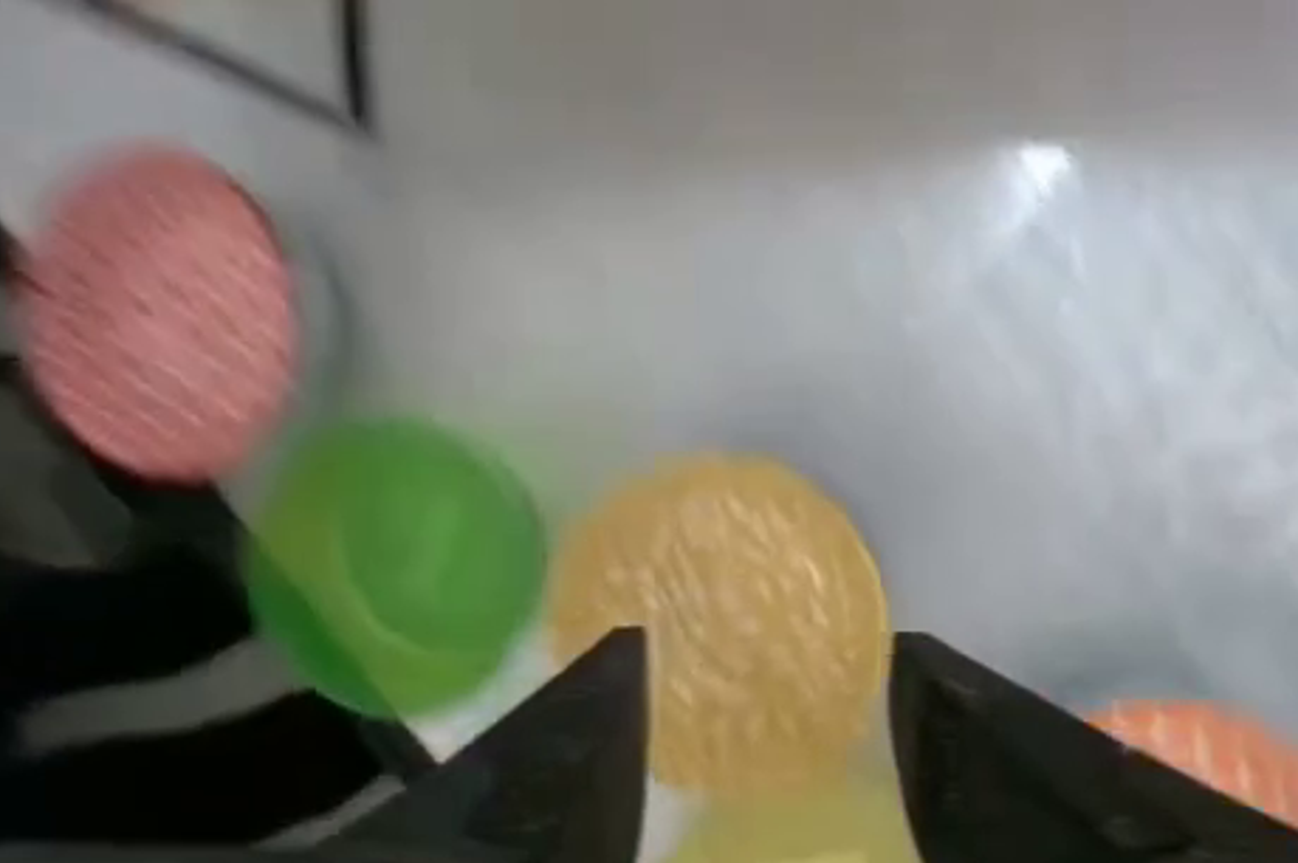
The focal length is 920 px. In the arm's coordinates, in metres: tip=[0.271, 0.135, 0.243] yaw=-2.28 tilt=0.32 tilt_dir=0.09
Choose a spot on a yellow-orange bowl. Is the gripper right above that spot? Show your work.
Yellow-orange bowl: at (720, 621)
Going straight down, the gripper lands at: (862, 472)
Offset right in the picture ≈ -0.044 m
Offset up in the picture ≈ -0.047 m
Picture right, in the arm's axes = (cos(yaw), sin(yaw)) = (cos(-2.28), sin(-2.28)) = (-0.651, -0.759)
Picture up, in the arm's axes = (-sin(yaw), cos(yaw)) = (0.759, -0.651)
Move = offset right × picture right + offset up × picture up = -0.044 × (-0.651, -0.759) + (-0.047) × (0.759, -0.651) = (-0.007, 0.064) m
Goal = tip + move = (0.271, 0.135) + (-0.007, 0.064) = (0.264, 0.199) m
Length of the move = √((-0.007)² + 0.064²) = 0.064 m
Lined up (within 0.02 m)? 0.064 ≥ 0.02, so no
